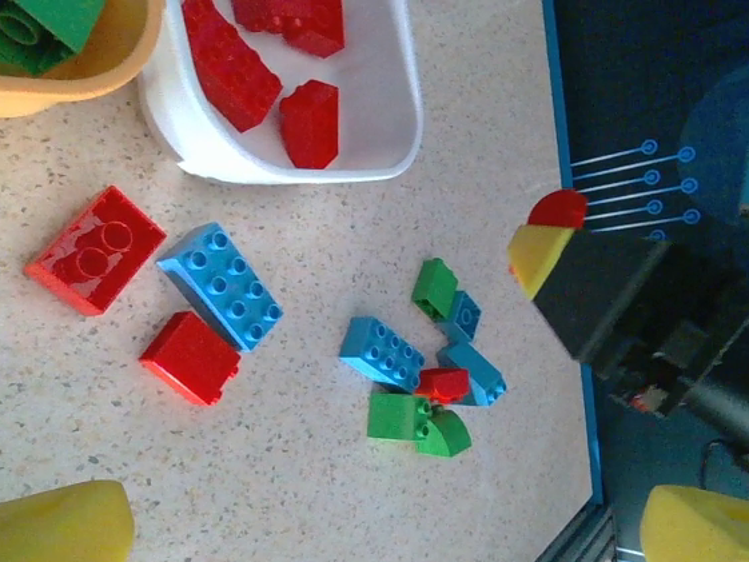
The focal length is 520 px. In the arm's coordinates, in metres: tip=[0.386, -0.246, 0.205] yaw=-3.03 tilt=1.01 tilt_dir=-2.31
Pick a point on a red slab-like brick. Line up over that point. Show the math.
Red slab-like brick: at (98, 254)
Spot straight below the gripper: (38, 435)
Offset right in the picture ≈ 0.010 m
Offset up in the picture ≈ 0.076 m
Picture right, in the arm's axes = (cos(yaw), sin(yaw)) = (cos(-3.03), sin(-3.03)) = (-0.994, -0.111)
Picture up, in the arm's axes = (-sin(yaw), cos(yaw)) = (0.111, -0.994)
Move = offset right · picture right + offset up · picture up = 0.010 · (-0.994, -0.111) + 0.076 · (0.111, -0.994) = (-0.002, -0.077) m
Goal = tip + move = (0.386, -0.246) + (-0.002, -0.077) = (0.384, -0.323) m
Length of the move = √((-0.002)² + (-0.077)²) = 0.077 m
Already lined up (within 0.02 m)? 0.077 ≥ 0.02, so no
